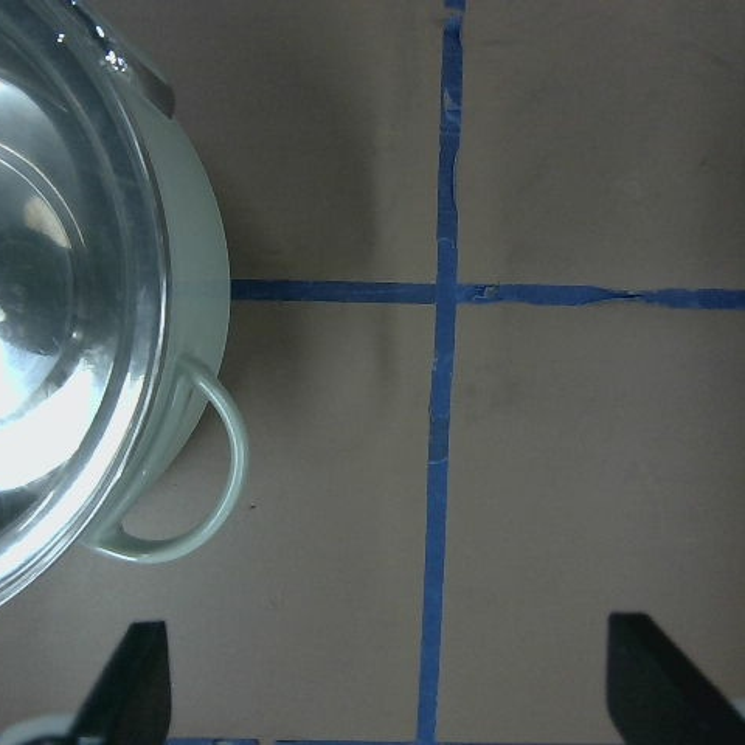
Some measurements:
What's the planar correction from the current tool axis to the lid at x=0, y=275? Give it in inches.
6.0 in left / 3.4 in up.
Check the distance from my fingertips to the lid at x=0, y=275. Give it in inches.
Approximately 9.2 in.
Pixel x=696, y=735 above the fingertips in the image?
No.
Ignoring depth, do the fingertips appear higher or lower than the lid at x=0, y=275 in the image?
Lower.
